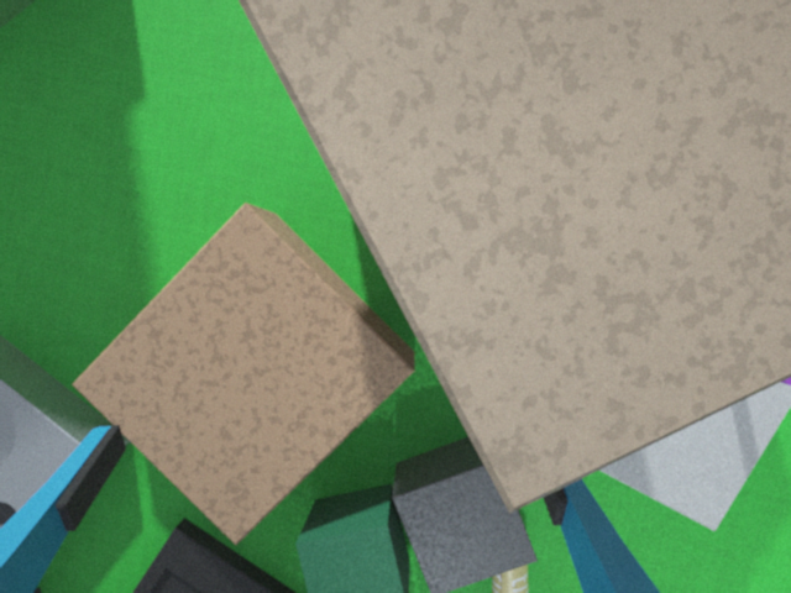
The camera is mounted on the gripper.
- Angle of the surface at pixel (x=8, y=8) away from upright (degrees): 0
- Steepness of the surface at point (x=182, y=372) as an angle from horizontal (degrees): 0
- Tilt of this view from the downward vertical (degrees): 4
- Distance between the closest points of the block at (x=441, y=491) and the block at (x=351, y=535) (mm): 5
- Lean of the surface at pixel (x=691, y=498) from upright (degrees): 90
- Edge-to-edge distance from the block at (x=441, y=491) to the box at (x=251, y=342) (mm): 28
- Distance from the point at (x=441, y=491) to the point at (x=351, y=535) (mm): 36
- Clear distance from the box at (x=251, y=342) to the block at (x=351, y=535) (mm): 15
